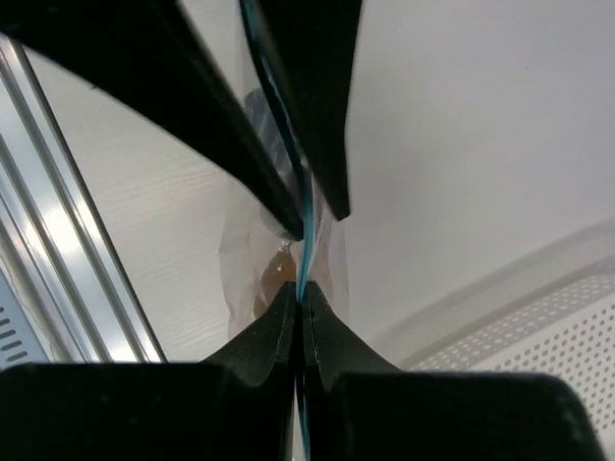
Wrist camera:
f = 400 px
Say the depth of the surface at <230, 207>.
360 millimetres
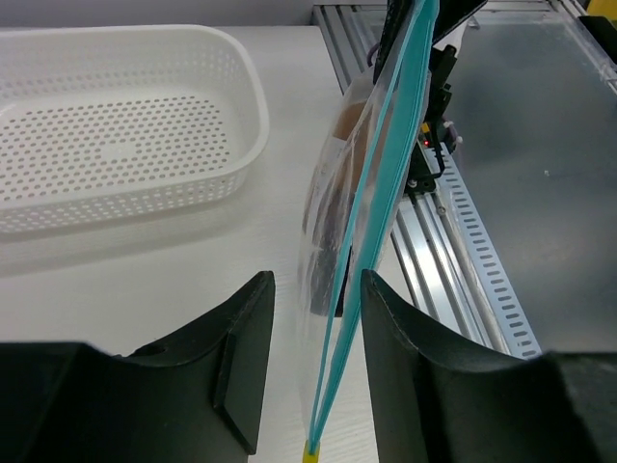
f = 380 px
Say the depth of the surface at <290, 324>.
403 millimetres
